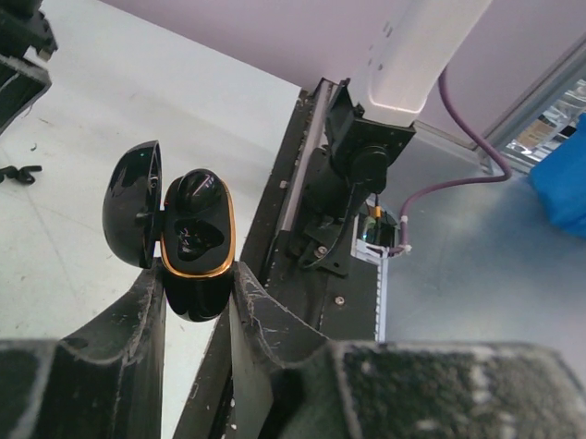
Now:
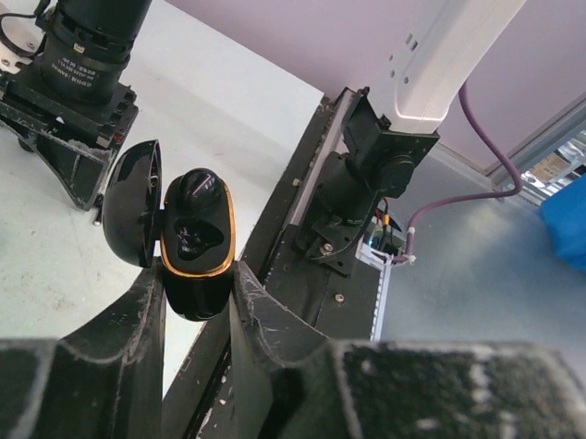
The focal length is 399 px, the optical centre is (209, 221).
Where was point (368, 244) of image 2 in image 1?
[362, 239]
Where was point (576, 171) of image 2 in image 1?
[562, 133]
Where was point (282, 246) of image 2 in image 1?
[276, 254]
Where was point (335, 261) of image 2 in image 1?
[330, 262]
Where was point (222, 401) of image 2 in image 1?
[233, 426]
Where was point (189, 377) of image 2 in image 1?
[199, 404]
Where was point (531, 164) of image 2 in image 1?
[517, 132]
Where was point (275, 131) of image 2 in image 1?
[257, 134]
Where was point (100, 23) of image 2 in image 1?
moved
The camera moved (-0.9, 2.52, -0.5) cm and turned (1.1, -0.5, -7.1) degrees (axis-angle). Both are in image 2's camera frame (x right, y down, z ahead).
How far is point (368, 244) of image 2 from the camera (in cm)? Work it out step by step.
Same point in image 1: (362, 239)
Lens distortion: small
Corrected for the turn = (362, 239) rotated by (-1.1, 0.5, 7.1) degrees = (362, 266)
Disparity in y = 266 - 244 = 22 px
Pixels from centre = 266 - 221 = 45 px
Depth = (focal length * move down - pixels from centre * move ahead) / disparity = (399 * 2.52 - 45 * (-0.5)) / 22 = (1005.48 - (-22.5)) / 22 = 1027.98 / 22 = 46.7 cm
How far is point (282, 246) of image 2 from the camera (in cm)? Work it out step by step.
Same point in image 1: (276, 254)
Lens distortion: small
Corrected for the turn = (276, 254) rotated by (-1.1, 0.5, 7.1) degrees = (275, 270)
Disparity in y = 270 - 246 = 24 px
Pixels from centre = 270 - 221 = 49 px
Depth = (focal length * move down - pixels from centre * move ahead) / disparity = (399 * 2.52 - 49 * (-0.5)) / 24 = (1005.48 - (-24.5)) / 24 = 1029.98 / 24 = 42.9 cm
